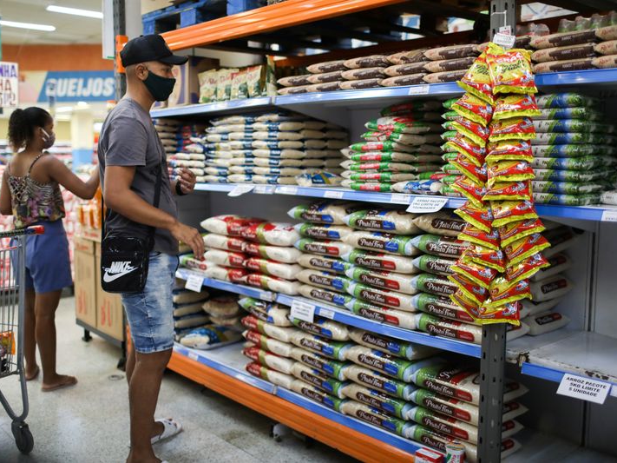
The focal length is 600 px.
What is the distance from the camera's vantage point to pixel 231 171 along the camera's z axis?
153 inches

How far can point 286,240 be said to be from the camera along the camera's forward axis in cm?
342

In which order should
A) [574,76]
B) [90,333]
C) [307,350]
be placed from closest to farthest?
1. [574,76]
2. [307,350]
3. [90,333]

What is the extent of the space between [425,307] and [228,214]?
1947mm

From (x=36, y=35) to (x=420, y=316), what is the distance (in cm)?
1561

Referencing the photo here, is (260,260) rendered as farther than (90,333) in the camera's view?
No

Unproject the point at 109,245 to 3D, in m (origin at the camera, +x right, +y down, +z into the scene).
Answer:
(-0.88, 0.06, 2.65)

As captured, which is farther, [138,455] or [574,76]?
[138,455]

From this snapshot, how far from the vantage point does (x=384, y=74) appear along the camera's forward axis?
113 inches

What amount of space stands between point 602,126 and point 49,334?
359 centimetres

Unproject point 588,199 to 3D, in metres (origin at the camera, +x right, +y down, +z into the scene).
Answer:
(1.03, -0.12, 2.22)

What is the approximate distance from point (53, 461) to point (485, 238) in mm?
2525

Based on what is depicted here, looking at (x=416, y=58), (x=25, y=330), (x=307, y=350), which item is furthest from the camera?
(x=25, y=330)

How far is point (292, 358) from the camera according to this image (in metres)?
3.44

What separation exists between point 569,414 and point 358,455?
102cm

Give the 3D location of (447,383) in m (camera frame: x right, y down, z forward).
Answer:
(0.61, 0.67, 2.65)

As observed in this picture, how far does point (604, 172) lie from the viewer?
2.35 metres

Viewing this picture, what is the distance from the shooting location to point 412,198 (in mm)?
2611

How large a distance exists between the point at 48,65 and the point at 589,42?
17.3 metres

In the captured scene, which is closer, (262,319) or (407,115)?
(407,115)

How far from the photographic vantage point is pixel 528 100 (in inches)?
85.1

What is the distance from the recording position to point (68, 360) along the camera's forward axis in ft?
15.8

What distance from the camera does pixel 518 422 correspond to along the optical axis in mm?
2949
